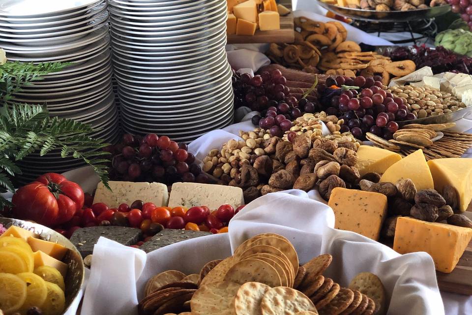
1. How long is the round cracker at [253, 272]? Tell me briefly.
Along its longest axis, the round cracker at [253, 272] measures 5.5 cm.
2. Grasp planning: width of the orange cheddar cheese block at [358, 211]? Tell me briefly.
For the orange cheddar cheese block at [358, 211], the width is 8.0 cm.
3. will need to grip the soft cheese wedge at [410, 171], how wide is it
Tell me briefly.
For the soft cheese wedge at [410, 171], the width is 6.6 cm.
